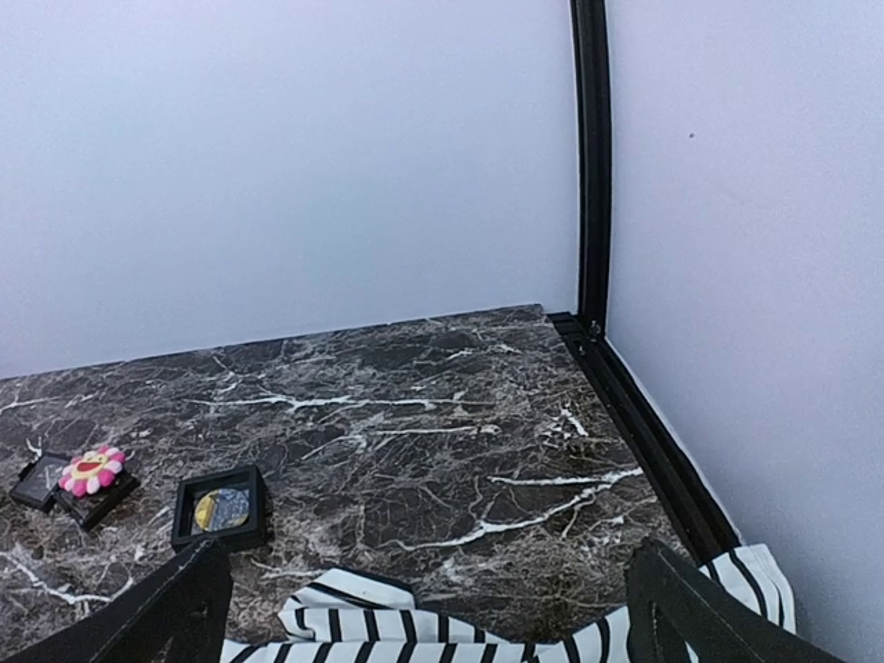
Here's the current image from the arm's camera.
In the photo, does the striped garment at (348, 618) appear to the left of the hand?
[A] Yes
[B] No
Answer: [A]
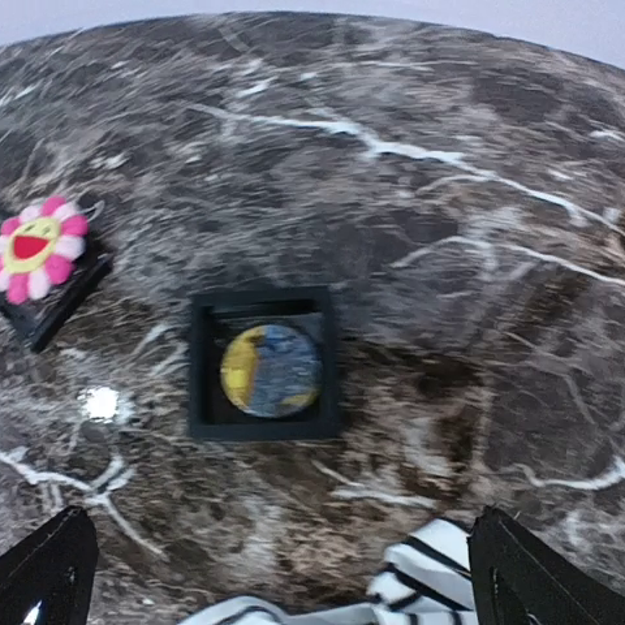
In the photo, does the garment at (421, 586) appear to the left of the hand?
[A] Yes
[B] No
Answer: [B]
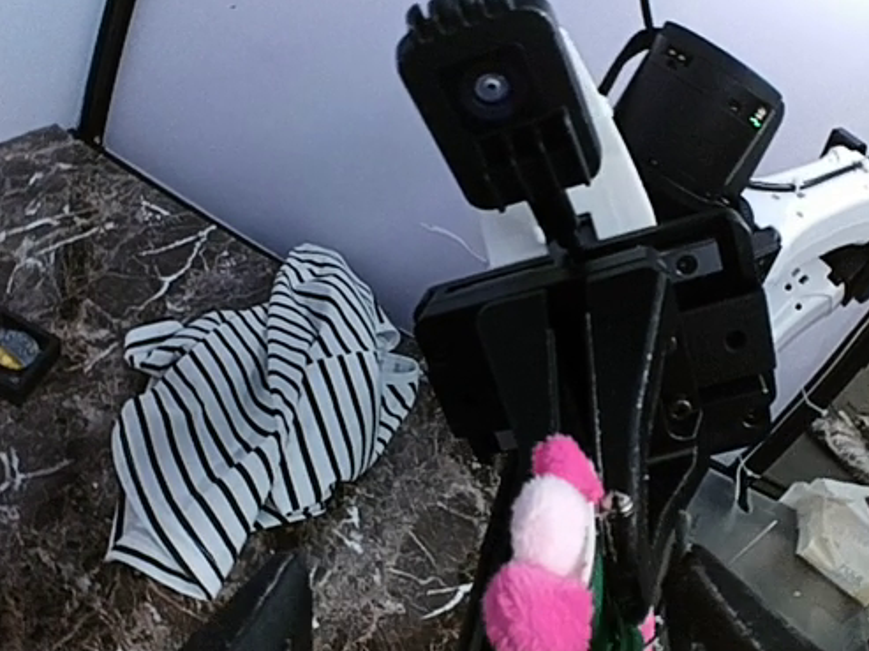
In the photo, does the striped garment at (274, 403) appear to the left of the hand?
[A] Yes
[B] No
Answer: [A]
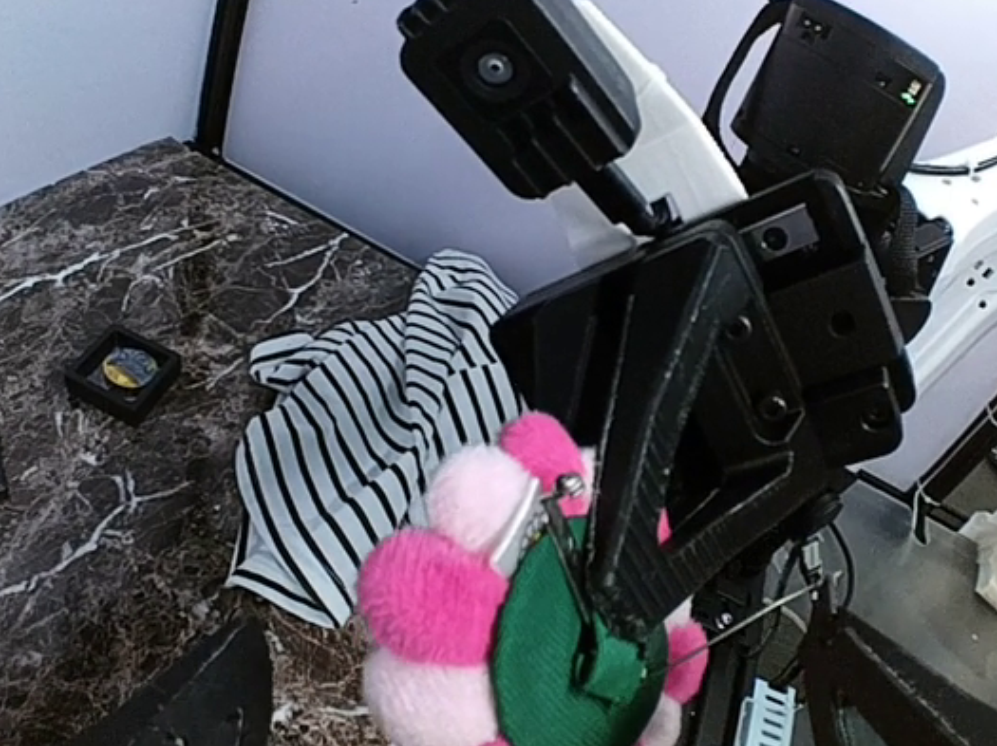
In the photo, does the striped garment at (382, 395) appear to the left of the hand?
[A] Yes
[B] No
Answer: [A]
